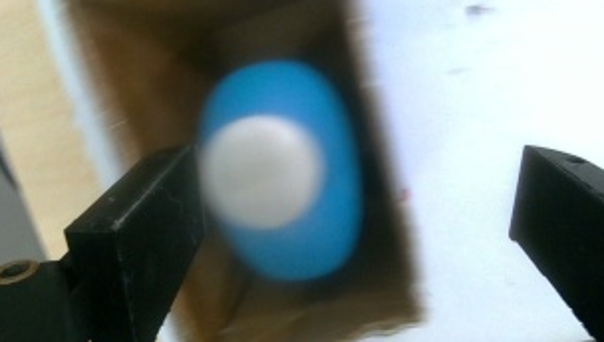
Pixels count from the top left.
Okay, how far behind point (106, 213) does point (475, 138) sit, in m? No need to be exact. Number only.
0.23
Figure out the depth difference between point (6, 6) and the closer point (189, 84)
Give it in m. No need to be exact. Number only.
0.10
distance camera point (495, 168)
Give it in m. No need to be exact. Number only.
0.30
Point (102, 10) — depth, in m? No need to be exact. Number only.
0.17
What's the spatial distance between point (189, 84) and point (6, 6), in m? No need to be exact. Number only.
0.21
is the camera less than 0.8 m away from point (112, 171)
yep
